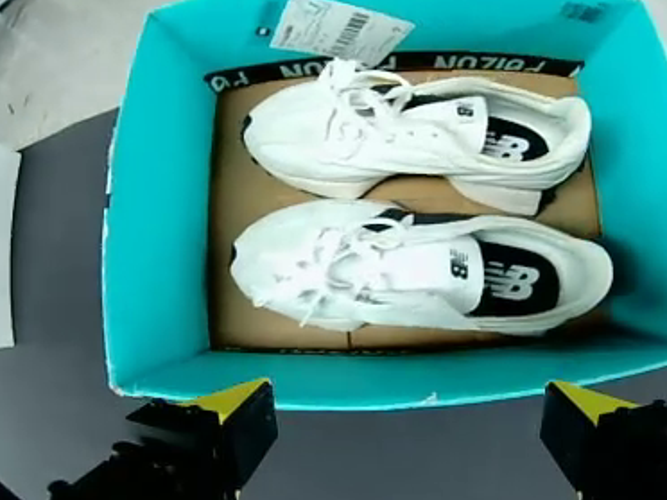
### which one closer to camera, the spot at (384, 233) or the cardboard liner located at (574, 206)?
The spot at (384, 233).

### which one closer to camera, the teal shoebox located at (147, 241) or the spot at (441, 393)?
The spot at (441, 393).

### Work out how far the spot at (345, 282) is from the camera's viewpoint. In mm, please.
251 millimeters.

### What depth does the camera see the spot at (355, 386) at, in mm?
212 millimeters.

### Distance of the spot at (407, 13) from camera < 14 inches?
Yep.

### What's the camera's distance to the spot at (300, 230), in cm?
28.4 centimeters.

